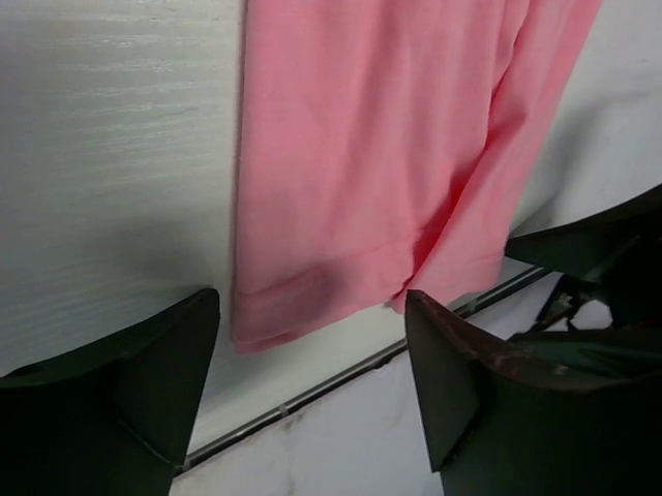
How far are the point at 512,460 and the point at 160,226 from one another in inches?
4.31

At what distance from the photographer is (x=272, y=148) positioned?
5.33 inches

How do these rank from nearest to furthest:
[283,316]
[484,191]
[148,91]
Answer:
1. [148,91]
2. [283,316]
3. [484,191]

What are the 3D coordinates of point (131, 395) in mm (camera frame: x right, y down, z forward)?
(-40, 30, 84)

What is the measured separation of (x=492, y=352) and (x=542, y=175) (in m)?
0.22

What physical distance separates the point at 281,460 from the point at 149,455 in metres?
0.16

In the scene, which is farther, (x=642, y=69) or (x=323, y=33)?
(x=642, y=69)

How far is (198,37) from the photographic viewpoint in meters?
0.11

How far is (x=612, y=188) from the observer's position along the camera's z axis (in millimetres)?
358

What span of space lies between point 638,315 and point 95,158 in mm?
297

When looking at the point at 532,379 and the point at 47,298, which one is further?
the point at 47,298

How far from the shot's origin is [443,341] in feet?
0.32

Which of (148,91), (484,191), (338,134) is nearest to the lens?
(148,91)

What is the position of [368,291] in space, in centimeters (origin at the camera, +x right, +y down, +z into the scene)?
(2.3, 2.0, 20.1)

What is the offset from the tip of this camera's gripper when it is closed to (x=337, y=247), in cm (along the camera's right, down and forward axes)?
(1.2, -1.9, 2.9)

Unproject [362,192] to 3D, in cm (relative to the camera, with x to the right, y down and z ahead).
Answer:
(1.7, -2.5, 17.2)

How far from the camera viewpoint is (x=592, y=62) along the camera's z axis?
0.23 m

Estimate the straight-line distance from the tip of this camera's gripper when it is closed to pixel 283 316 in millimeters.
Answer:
25

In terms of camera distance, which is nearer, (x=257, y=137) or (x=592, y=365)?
(x=257, y=137)

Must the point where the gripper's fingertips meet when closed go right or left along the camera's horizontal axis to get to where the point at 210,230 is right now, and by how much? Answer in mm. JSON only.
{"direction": "left", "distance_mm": 33}

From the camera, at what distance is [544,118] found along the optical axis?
0.23 meters

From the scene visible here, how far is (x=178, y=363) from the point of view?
11.0 cm

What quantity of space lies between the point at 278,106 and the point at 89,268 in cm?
7.6

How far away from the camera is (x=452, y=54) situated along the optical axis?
0.16 metres

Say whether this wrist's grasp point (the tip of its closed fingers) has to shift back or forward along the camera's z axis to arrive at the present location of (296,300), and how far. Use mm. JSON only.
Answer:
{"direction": "forward", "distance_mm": 22}

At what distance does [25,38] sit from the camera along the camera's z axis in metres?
0.09

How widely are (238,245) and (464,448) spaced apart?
9.7 cm
